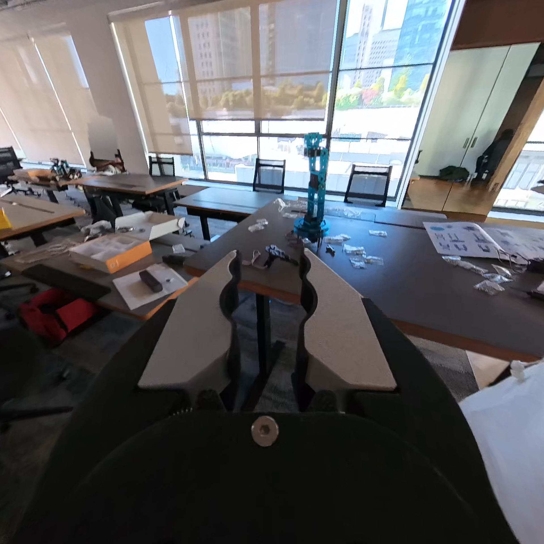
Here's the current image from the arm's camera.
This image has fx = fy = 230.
The camera sees the orange-sided box near [110, 253] at a depth of 1368mm.
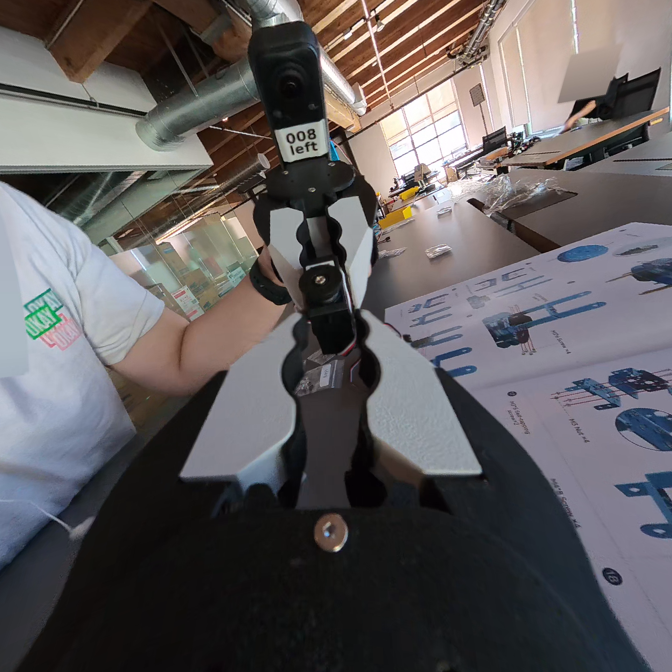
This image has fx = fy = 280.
The camera sees the servo motor near [329, 316] at a depth of 131mm.
